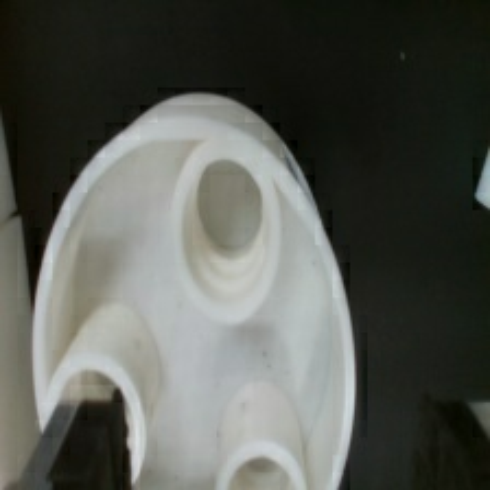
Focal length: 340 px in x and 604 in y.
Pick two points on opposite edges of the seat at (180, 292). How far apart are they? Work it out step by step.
True span ≈ 9.1 cm
Opposite edges: (38, 292), (344, 292)
Apparent span = 344 - 38 = 306 px
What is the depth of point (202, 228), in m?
0.12
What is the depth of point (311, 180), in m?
0.13
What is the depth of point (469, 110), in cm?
12.3
